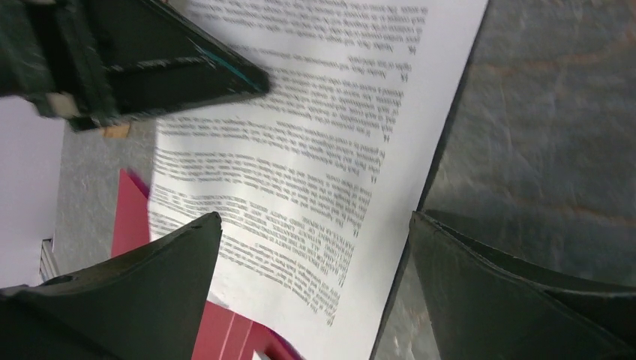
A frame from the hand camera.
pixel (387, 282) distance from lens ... 164 millimetres
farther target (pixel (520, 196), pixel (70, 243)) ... Pixel (70, 243)
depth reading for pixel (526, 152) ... 124 millimetres
